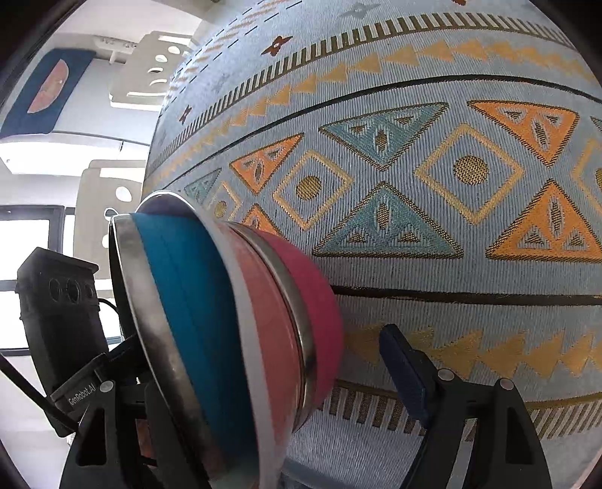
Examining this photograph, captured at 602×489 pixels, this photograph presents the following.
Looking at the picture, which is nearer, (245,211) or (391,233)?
(391,233)

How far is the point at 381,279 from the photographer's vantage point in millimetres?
117

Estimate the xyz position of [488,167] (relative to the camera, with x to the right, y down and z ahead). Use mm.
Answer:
(92, -48, 80)

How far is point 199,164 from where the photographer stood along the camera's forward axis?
0.233 meters

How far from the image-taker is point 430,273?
102 mm

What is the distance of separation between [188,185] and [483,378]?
0.325 metres

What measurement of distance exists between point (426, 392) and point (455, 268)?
0.197ft

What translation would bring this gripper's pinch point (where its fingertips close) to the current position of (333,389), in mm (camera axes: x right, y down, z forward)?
(18, 44, 3)

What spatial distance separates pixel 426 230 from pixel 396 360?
6.4cm

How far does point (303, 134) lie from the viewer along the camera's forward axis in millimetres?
147

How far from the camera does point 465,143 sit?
0.282ft

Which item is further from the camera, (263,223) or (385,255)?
(263,223)

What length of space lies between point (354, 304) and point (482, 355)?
7.8cm

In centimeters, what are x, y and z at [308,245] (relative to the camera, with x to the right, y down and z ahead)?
(0.3, -1.2, 14.5)

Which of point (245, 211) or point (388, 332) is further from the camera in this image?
point (245, 211)

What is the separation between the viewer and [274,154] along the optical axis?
0.162m

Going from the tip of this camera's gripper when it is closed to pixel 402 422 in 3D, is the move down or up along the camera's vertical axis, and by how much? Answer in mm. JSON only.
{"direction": "down", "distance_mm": 57}

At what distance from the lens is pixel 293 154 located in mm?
152

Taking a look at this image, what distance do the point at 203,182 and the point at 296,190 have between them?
0.437ft

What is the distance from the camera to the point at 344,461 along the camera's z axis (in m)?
0.126

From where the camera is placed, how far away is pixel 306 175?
146mm

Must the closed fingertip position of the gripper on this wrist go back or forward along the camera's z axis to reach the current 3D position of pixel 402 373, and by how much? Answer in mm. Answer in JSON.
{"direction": "back", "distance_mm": 46}

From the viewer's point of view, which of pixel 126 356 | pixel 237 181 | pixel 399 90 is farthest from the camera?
pixel 237 181

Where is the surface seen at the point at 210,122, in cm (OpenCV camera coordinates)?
(-11.2, -17.2, 22.5)

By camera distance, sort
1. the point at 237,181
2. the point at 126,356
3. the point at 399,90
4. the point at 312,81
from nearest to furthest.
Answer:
the point at 126,356
the point at 399,90
the point at 312,81
the point at 237,181

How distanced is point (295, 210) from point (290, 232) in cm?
1.5

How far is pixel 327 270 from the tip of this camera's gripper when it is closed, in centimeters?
3.6
